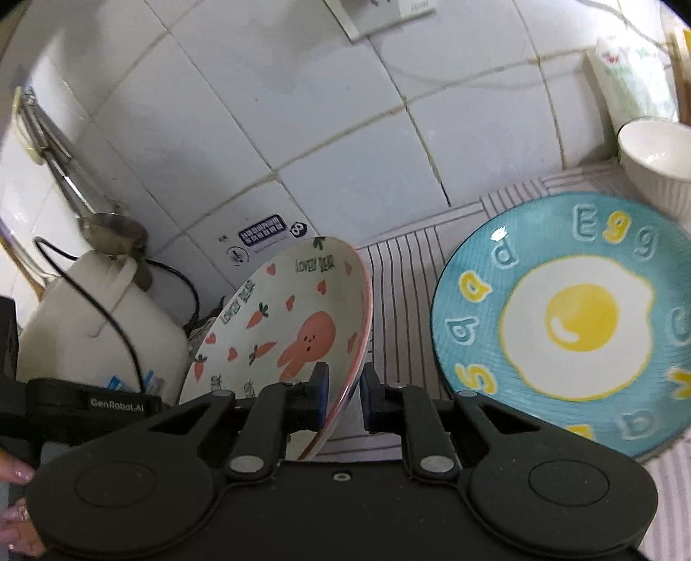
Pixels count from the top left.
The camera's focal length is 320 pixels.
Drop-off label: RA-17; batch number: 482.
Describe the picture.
A black gripper holds a tilted plate with a pink rabbit and carrots beside a blue plate with a fried egg design, on a striped surface against a white tiled wall.

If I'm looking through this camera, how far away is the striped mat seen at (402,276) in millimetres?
276 mm

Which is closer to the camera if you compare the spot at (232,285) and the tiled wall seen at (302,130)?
The tiled wall seen at (302,130)

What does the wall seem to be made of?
The wall seems to be made of white ceramic tiles.

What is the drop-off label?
The drop-off label is RA-17.

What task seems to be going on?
Picking up or placing a plate

